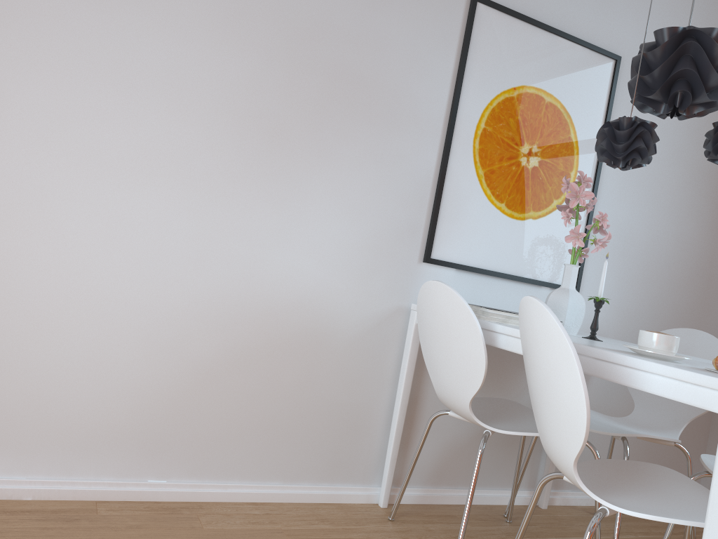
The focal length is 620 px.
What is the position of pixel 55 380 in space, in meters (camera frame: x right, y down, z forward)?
(-0.87, 0.36, 1.89)

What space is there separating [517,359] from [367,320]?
2.41ft

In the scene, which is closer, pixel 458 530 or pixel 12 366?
pixel 12 366

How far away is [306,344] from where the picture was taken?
2.22 m

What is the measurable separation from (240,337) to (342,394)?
45cm

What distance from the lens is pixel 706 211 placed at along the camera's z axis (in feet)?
9.95

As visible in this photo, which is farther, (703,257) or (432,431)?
(703,257)

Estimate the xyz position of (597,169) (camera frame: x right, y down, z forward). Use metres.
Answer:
(1.12, -0.41, 2.71)

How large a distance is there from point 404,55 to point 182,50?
81 cm

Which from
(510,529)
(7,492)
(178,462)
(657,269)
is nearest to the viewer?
(7,492)

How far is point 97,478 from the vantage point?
1958 millimetres

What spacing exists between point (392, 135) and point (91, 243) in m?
1.11

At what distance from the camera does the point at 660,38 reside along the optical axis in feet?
6.23

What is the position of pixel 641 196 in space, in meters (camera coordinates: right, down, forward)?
(1.38, -0.30, 2.85)

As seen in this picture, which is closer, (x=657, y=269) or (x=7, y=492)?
(x=7, y=492)

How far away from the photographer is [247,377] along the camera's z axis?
214cm

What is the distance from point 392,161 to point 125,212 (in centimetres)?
97

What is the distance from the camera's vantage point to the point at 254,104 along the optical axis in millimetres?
2084

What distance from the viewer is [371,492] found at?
2.36 meters

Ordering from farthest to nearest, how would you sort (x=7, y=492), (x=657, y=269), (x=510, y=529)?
1. (x=657, y=269)
2. (x=510, y=529)
3. (x=7, y=492)

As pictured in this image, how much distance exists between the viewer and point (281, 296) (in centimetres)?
217

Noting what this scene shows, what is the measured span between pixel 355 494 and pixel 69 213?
1.41 meters

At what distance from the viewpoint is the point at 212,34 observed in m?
2.01
